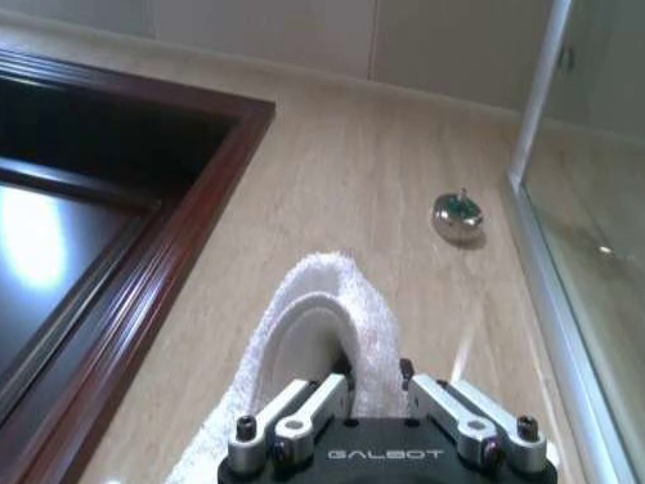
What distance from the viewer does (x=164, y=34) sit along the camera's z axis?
1.130 metres

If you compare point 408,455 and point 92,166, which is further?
point 92,166

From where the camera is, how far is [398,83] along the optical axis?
3.495 ft

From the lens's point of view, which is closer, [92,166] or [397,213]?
[397,213]

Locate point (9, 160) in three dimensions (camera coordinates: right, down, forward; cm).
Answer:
(-65.8, -13.0, 91.6)

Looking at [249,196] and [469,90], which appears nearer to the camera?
[249,196]

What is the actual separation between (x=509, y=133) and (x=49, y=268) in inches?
38.41

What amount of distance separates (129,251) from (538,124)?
74.2 centimetres

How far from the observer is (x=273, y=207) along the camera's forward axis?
0.699 m

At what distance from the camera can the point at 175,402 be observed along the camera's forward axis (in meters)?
0.449

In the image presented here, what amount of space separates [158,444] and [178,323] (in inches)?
4.99

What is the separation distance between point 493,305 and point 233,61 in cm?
84.6

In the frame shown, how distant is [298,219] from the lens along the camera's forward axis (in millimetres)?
682

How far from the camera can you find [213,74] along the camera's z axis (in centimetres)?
106.4

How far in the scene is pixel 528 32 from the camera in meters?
0.959

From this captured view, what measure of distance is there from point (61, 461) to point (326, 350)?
11.98 inches

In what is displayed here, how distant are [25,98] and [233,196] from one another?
1.859 feet

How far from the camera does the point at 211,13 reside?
1.084 m

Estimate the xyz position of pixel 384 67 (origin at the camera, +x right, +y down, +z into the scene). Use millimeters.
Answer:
(160, -336, 1056)

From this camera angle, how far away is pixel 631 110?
525mm

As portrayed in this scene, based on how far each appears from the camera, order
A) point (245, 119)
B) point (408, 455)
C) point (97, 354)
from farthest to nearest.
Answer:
point (245, 119) → point (97, 354) → point (408, 455)

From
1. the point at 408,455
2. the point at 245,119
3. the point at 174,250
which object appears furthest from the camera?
the point at 245,119

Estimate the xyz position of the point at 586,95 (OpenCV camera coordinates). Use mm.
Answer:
(421, -175, 631)
